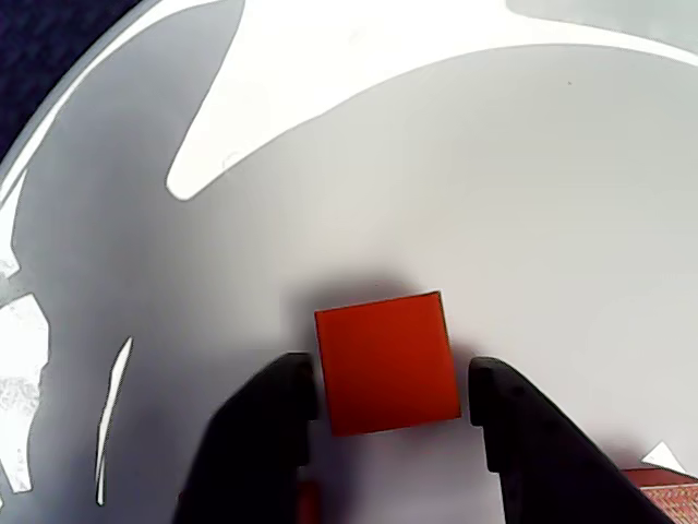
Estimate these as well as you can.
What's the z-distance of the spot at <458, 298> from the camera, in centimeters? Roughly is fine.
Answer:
12
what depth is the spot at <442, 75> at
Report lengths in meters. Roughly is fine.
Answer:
0.11
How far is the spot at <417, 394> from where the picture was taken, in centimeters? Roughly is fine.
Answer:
10
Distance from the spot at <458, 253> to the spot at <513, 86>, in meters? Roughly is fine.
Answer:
0.04
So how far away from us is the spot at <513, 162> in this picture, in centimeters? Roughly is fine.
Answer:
12
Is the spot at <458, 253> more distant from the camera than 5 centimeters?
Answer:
Yes.
